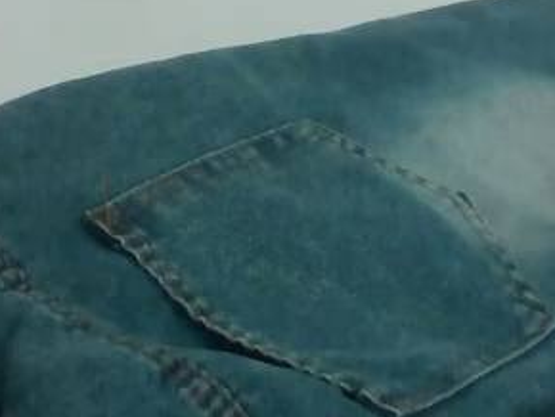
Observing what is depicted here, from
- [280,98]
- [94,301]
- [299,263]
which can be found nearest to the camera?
[94,301]

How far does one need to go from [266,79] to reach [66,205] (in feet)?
0.363

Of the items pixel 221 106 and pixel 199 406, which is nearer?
pixel 199 406

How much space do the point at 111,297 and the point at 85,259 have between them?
0.014 meters

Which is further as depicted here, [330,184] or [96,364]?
[330,184]

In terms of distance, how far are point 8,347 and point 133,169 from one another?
0.093m

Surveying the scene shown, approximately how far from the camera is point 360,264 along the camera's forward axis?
36.8 centimetres

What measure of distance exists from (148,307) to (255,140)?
0.091 m

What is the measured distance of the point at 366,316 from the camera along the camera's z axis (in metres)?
0.354

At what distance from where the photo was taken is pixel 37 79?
0.395 m

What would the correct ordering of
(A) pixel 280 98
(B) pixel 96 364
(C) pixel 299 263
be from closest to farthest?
1. (B) pixel 96 364
2. (C) pixel 299 263
3. (A) pixel 280 98

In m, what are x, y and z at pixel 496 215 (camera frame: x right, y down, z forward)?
(0.076, 0.003, 0.416)

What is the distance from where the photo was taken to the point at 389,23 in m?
0.480

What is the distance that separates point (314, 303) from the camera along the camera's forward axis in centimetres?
35.0

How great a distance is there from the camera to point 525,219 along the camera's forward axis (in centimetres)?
42.0

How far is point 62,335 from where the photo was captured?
0.291 m

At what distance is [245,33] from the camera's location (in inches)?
18.21

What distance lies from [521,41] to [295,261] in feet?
0.661

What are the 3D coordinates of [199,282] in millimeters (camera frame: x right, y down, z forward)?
(-22, 21, 338)

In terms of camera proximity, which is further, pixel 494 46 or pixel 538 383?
pixel 494 46

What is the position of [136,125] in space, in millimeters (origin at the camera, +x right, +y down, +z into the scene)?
(-45, -27, 371)

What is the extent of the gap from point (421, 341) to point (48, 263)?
0.114 metres

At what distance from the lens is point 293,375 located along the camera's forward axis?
307mm
